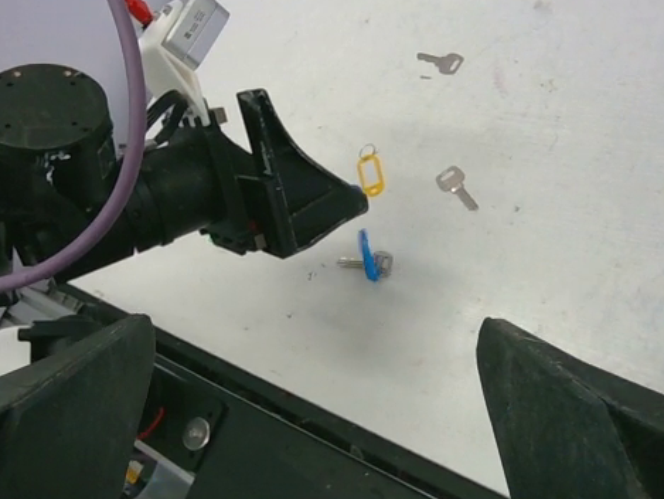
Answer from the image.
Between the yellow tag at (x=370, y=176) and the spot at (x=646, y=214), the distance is 0.247 metres.
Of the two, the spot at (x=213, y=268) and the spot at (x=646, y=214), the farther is the spot at (x=213, y=268).
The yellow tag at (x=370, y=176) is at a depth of 0.562 metres.
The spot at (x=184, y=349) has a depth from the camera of 0.580 metres.
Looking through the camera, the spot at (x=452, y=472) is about 0.420 metres away.
